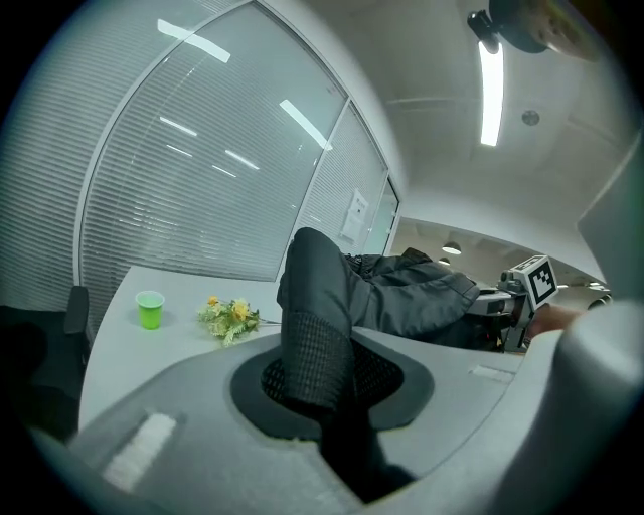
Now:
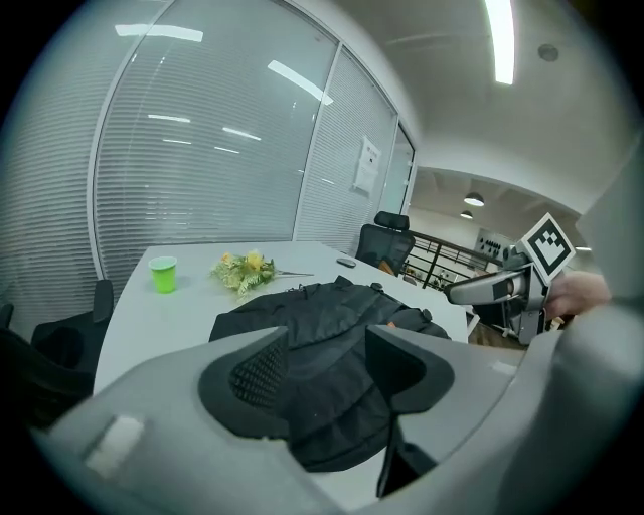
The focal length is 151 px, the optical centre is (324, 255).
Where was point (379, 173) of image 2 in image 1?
[365, 223]
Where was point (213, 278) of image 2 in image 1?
[198, 321]
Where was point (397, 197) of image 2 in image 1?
[380, 244]
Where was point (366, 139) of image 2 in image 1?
[357, 191]
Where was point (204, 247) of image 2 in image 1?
[188, 277]
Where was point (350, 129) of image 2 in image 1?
[345, 180]
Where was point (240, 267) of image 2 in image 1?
[227, 315]
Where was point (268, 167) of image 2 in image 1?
[264, 207]
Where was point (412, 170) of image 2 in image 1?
[395, 220]
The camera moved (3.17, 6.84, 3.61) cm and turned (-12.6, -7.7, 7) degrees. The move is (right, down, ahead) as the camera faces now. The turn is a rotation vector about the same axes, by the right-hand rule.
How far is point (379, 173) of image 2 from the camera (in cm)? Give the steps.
Match in image 1: (365, 223)
Lens distortion: too large to triangulate
Estimated depth ≈ 146.4 cm
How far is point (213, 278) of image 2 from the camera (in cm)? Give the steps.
Match in image 1: (198, 321)
Lens distortion: too large to triangulate
Estimated depth ≈ 40.2 cm
